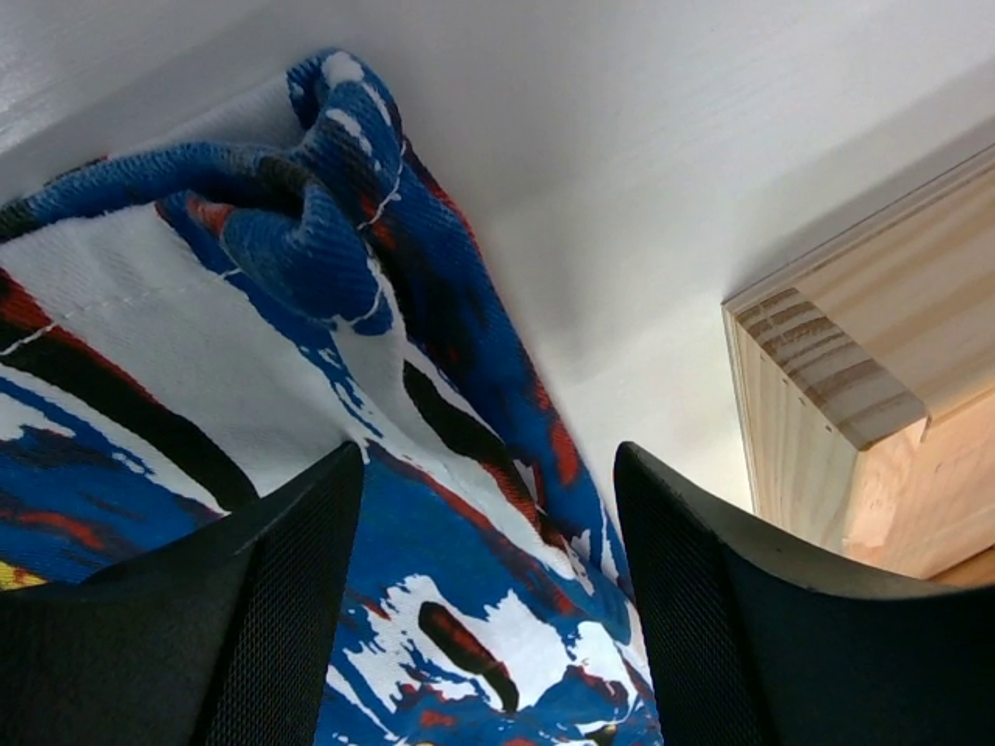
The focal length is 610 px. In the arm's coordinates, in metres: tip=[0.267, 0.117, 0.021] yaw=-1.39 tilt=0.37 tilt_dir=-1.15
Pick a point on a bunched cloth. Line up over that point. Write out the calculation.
Bunched cloth: at (313, 235)
Spot straight below the gripper: (481, 442)
Offset right in the image ≈ -0.028 m
Offset up in the image ≈ 0.065 m
Image right, in the arm's axes = (cos(yaw), sin(yaw)) = (cos(-1.39), sin(-1.39)) = (0.180, -0.984)
Image up, in the arm's axes = (-sin(yaw), cos(yaw)) = (0.984, 0.180)
Move = offset right × image right + offset up × image up = -0.028 × (0.180, -0.984) + 0.065 × (0.984, 0.180) = (0.059, 0.039) m
Goal = tip + move = (0.267, 0.117) + (0.059, 0.039) = (0.326, 0.156) m
Length of the move = √(0.059² + 0.039²) = 0.071 m
Lined up before moving (within 0.02 m)? 0.071 ≥ 0.02, so no
